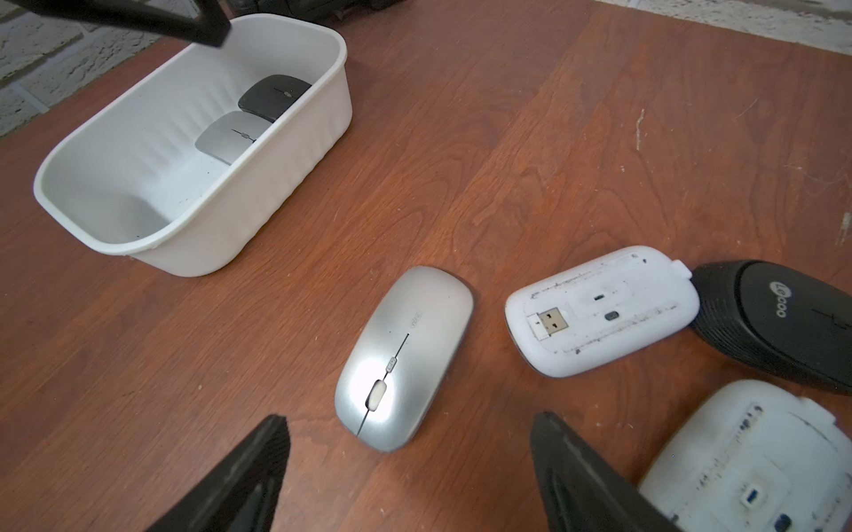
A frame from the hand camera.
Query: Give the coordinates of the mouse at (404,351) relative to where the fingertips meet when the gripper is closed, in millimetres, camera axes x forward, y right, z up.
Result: (83, -5, 1)
